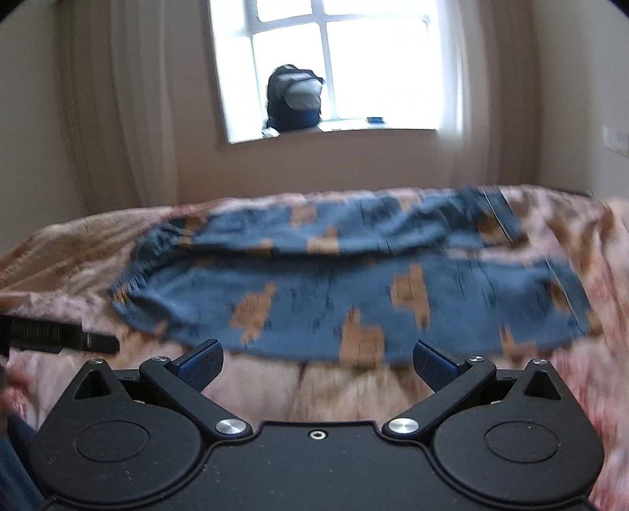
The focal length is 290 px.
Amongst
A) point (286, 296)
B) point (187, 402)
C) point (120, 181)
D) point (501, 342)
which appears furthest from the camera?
point (120, 181)

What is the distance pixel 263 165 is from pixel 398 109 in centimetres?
95.0

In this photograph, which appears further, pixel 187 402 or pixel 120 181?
pixel 120 181

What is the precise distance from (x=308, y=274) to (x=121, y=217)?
20.20 inches

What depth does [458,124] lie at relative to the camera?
138.1 centimetres

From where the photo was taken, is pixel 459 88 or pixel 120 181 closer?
pixel 459 88

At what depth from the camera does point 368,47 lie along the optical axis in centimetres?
144.3

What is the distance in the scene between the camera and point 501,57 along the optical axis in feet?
3.494

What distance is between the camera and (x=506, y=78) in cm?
112.2

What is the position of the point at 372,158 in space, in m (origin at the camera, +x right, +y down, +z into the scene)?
(0.316, -0.681, 1.637)

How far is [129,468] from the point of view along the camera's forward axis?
3.6 cm

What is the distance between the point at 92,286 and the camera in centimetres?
38.4

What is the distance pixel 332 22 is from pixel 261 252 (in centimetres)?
189.2

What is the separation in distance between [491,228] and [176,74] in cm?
206.4

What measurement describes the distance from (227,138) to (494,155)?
1654 mm

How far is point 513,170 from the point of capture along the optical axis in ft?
4.558

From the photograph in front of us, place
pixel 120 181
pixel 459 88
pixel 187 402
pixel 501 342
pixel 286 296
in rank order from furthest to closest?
pixel 120 181
pixel 459 88
pixel 286 296
pixel 501 342
pixel 187 402

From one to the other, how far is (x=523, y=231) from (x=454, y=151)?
1379 mm

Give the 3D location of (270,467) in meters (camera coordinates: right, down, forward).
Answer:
(-0.009, 0.036, 0.045)

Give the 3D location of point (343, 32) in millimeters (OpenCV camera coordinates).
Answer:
(156, -1556, 1416)

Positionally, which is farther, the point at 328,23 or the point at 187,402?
the point at 328,23

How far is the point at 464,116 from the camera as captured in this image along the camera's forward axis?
1.333 meters

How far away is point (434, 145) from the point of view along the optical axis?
1500mm
